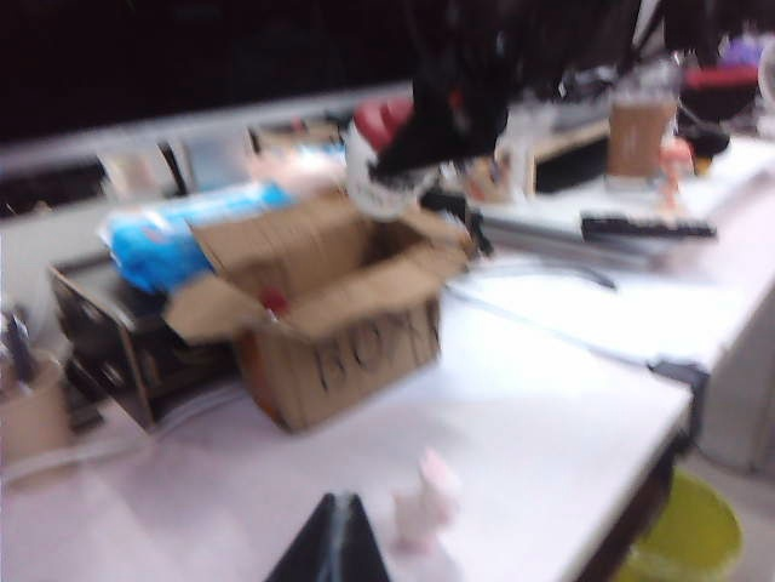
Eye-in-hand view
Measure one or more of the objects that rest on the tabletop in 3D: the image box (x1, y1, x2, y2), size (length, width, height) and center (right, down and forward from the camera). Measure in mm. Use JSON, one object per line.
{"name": "pink toy figurine", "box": [395, 449, 460, 550], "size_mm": [45, 21, 67], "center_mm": [26, 147, 371]}

